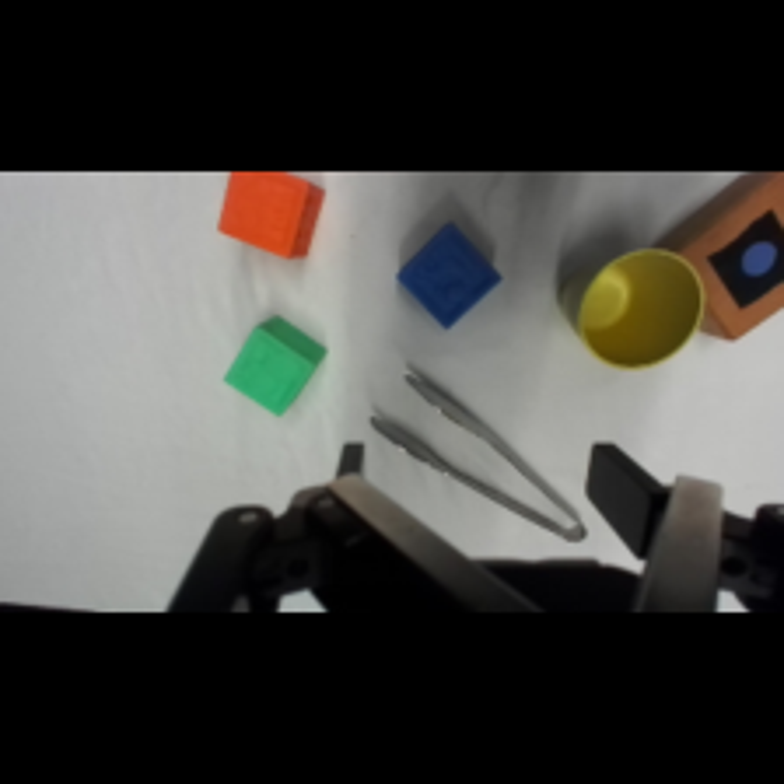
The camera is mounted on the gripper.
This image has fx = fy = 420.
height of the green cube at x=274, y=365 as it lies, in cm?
Roughly 5.1 cm.
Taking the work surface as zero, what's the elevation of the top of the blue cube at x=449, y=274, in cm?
Roughly 4.9 cm.
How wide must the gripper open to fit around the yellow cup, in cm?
Roughly 9.4 cm.
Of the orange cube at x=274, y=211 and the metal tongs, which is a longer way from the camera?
The metal tongs.
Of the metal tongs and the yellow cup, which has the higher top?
The yellow cup.
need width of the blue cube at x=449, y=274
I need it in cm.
Roughly 5.2 cm.
